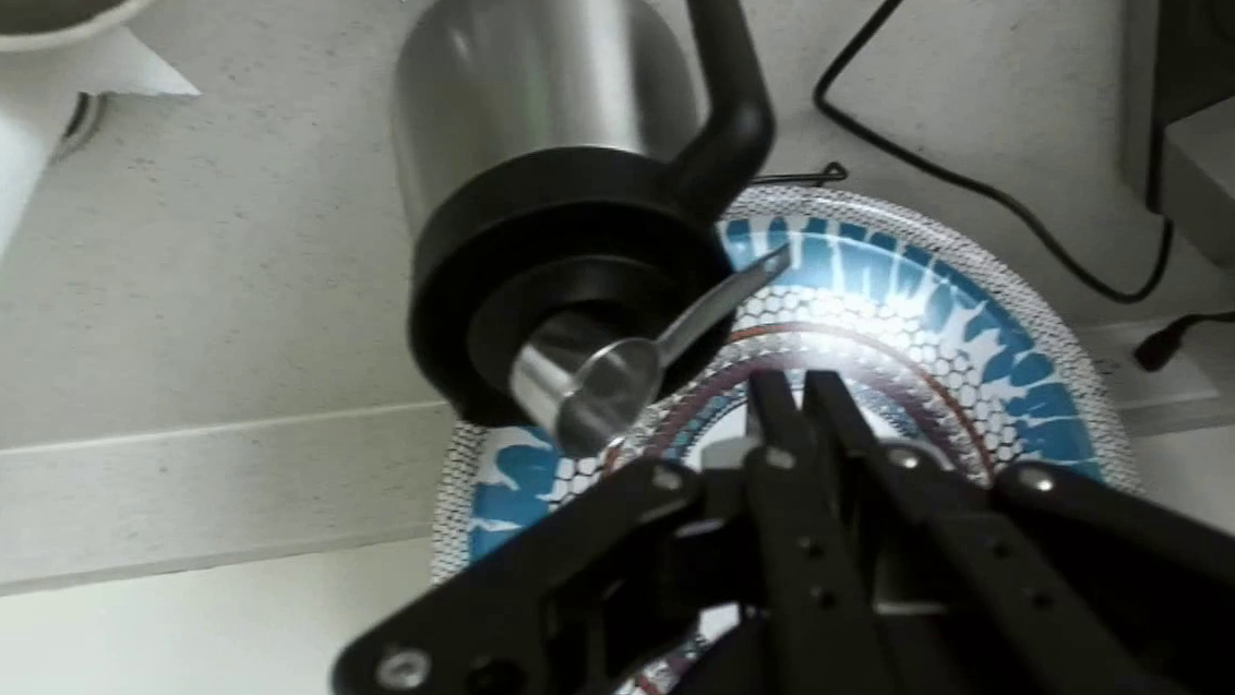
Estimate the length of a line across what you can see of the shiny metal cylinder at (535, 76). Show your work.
Real span ≈ 13.6 cm
Edge pixels: (393, 115), (675, 40)
Span in the image = √((675 − 393)² + (115 − 40)²) = 292 px
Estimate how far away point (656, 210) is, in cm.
27.9
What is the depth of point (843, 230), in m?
0.475
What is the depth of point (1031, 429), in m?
0.504
